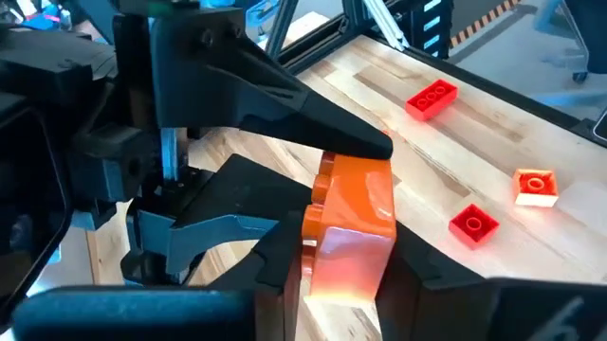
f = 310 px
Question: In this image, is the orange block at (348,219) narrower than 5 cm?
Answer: yes

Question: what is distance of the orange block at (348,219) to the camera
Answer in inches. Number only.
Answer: 3.2

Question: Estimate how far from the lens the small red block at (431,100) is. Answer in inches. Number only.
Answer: 16.3

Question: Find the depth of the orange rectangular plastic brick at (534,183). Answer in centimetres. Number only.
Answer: 30.3

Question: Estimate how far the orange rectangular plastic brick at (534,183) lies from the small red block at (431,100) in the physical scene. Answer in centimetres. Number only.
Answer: 16.6

